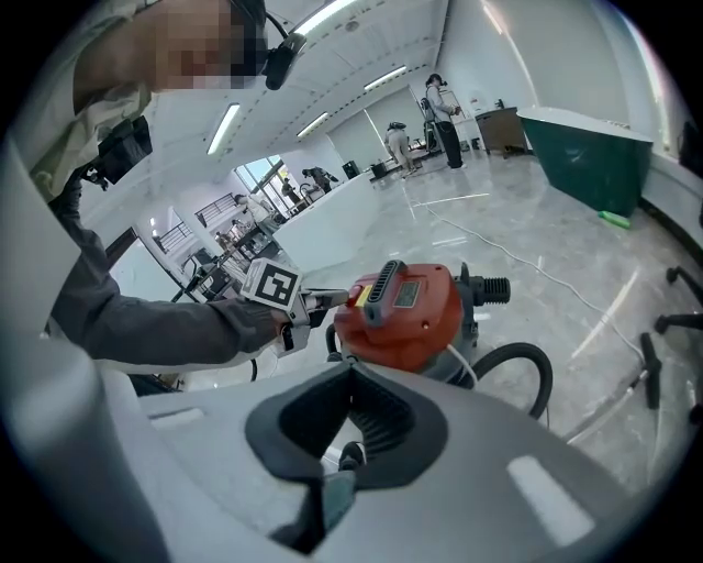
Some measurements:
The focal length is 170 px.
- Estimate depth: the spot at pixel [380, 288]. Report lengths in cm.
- 27.3 centimetres
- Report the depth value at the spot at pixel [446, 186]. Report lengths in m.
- 1.798 metres
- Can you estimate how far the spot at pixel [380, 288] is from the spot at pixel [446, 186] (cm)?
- 225.8 centimetres
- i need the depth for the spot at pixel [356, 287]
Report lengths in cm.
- 38.7 centimetres
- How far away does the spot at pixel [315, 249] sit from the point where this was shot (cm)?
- 158.6 centimetres
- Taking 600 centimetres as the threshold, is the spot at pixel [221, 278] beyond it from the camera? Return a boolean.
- False
